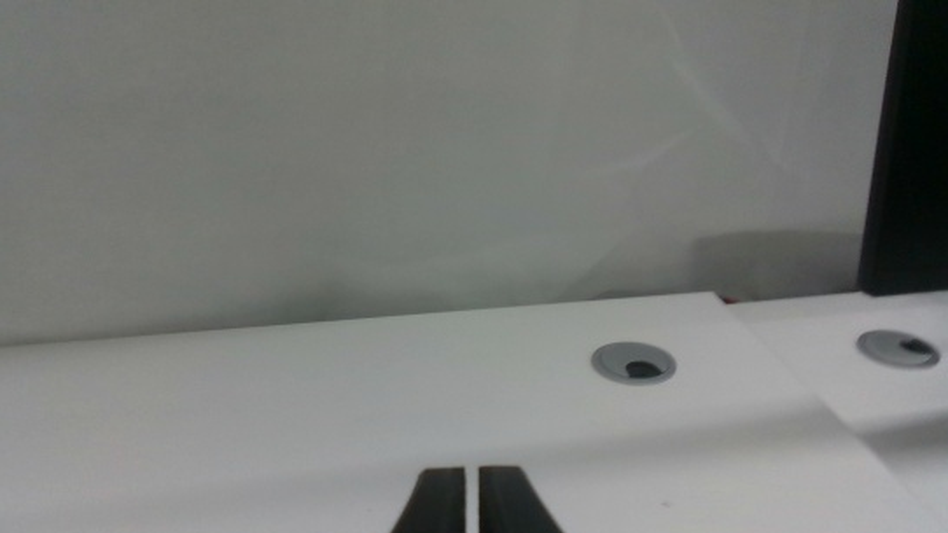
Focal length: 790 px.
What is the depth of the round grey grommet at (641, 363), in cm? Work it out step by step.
Actual size ~ 5.6 cm
Opposite edges: (593, 363), (674, 363)
Size in the image = 674 - 593 = 81 px
Depth = focal length * actual size / size in the image = 790 * 5.6 / 81 = 54.6 cm
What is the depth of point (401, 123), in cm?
57.9
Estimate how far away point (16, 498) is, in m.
0.44
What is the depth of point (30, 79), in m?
0.52
